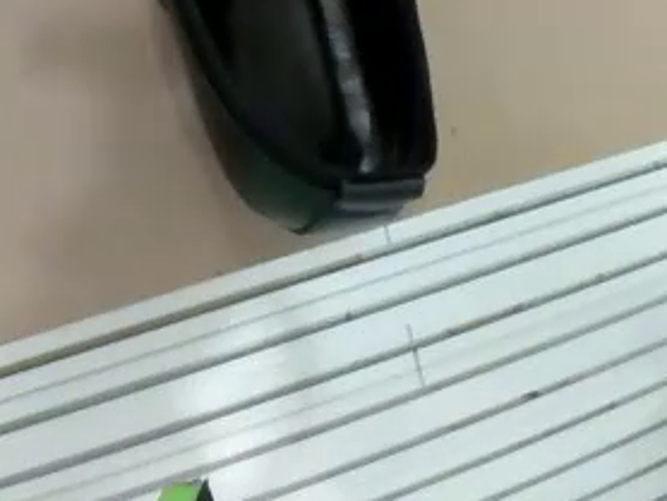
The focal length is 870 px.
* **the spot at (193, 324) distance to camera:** 47.4 cm
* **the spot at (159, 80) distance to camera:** 31.1 cm
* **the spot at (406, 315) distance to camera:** 50.3 cm
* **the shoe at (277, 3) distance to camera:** 25.9 cm
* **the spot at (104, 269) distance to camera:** 31.9 cm
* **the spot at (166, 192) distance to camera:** 32.0 cm
